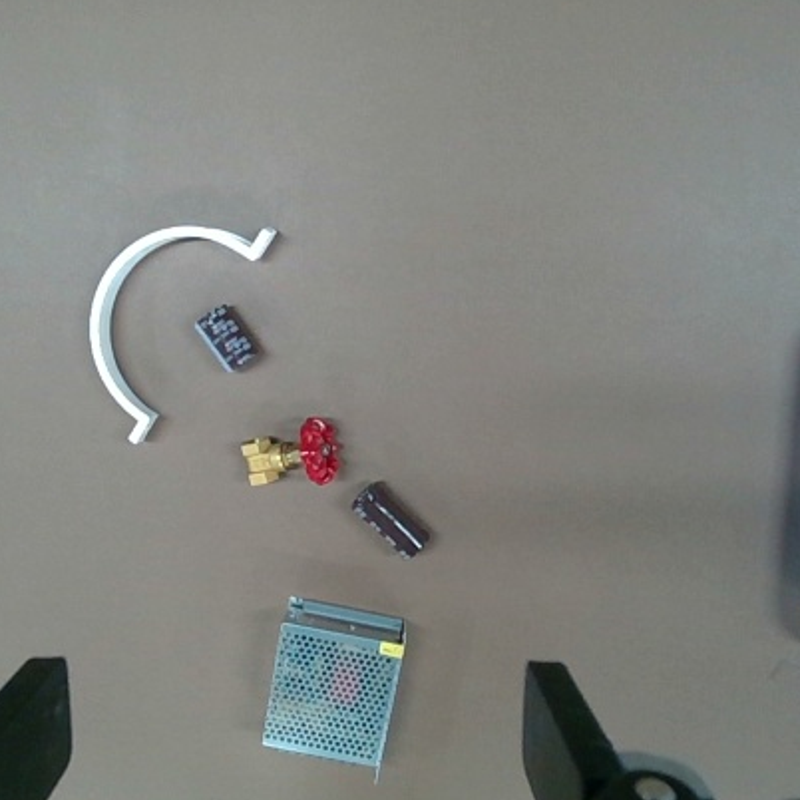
### What's the distance from the claw tips to the red valve seen at x=319, y=438?
A: 192mm
B: 88mm
C: 419mm
C

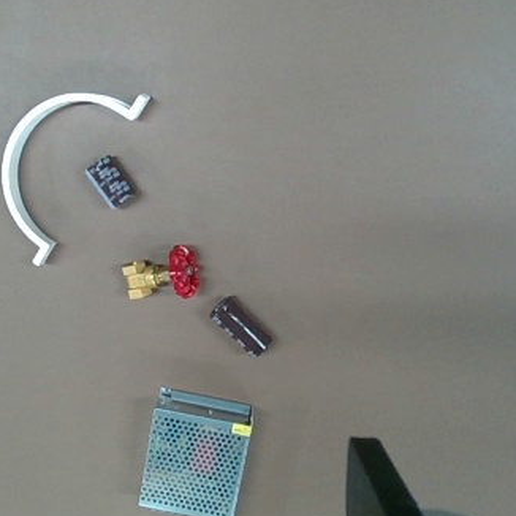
### What's the distance from the claw tips to the red valve seen at x=184, y=268?
A: 418mm
B: 208mm
C: 147mm
D: 295mm
A

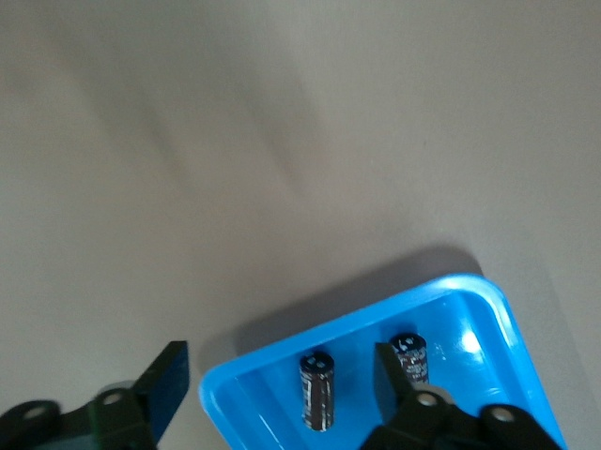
### What's the distance from the claw tips to the blue tray seen at x=479, y=360?
A: 706mm
B: 223mm
C: 1256mm
D: 397mm
B

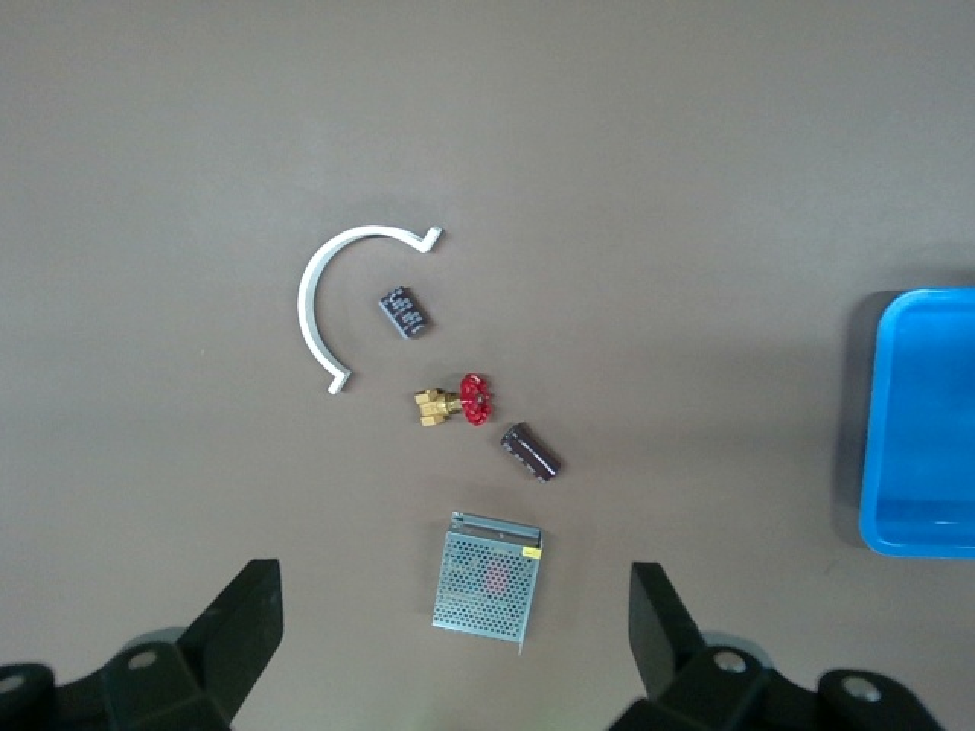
### What's the distance from the claw tips to the red valve seen at x=476, y=396?
A: 181mm
B: 412mm
C: 273mm
D: 120mm
B

